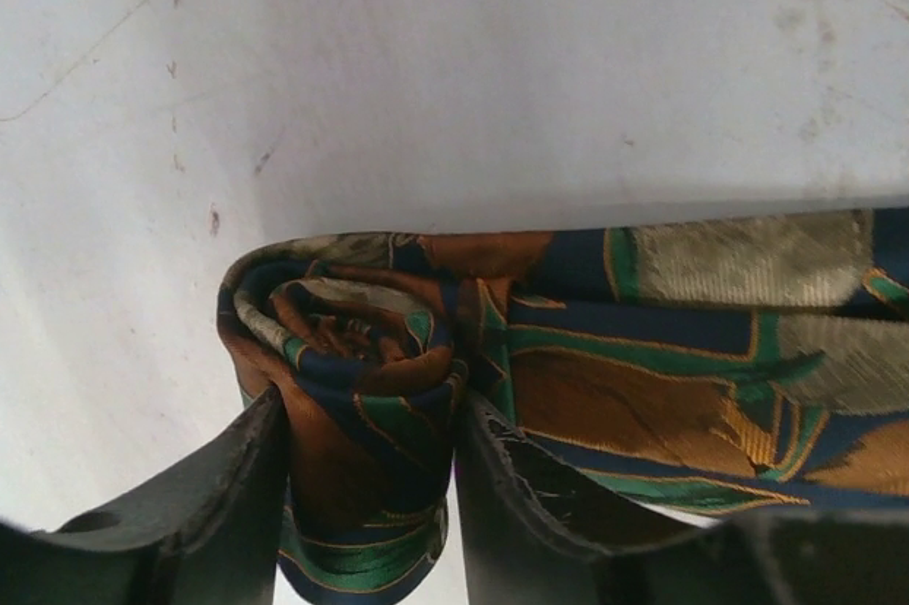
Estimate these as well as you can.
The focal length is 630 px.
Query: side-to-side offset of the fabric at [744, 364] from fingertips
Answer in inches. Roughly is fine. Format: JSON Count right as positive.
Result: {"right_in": 3}
